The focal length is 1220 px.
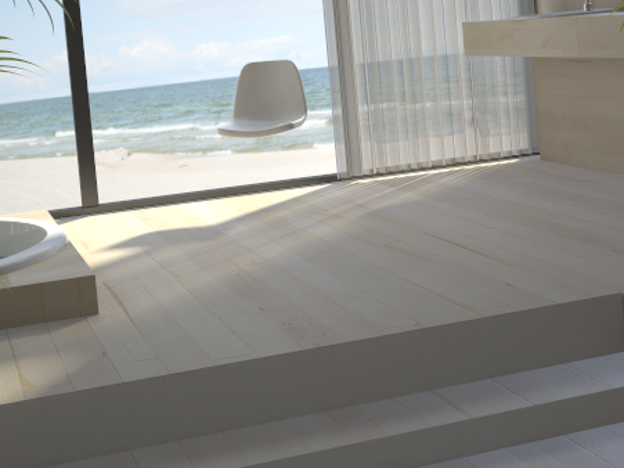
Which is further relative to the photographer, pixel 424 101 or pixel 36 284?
pixel 424 101

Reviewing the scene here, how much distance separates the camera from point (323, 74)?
54.0ft

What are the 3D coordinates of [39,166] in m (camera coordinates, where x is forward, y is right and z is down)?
(16.06, -3.52, -0.88)

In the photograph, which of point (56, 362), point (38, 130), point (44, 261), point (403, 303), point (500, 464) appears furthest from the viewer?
point (38, 130)

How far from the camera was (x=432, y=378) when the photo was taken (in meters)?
3.40

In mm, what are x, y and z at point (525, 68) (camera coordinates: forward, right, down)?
(6493, 1146, -884)

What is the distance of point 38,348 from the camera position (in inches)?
141

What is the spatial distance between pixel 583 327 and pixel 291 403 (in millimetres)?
876

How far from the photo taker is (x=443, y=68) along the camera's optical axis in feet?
20.9

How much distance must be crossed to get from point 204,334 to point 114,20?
42.7 ft

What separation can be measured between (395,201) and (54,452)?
275cm

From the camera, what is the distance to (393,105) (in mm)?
6303

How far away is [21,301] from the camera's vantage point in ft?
12.6

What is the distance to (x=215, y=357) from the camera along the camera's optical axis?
10.8 ft

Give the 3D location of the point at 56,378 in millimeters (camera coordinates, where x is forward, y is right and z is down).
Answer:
(3253, -653, 364)

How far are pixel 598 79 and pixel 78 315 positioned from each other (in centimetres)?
302

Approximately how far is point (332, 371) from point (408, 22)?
3377 millimetres

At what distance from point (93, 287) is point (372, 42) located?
2780 mm

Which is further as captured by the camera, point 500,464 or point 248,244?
point 248,244

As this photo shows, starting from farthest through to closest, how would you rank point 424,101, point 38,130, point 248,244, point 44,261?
1. point 38,130
2. point 424,101
3. point 248,244
4. point 44,261

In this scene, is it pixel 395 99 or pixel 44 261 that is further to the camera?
pixel 395 99

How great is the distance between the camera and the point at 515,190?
5591 mm

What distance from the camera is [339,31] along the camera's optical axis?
6228 mm
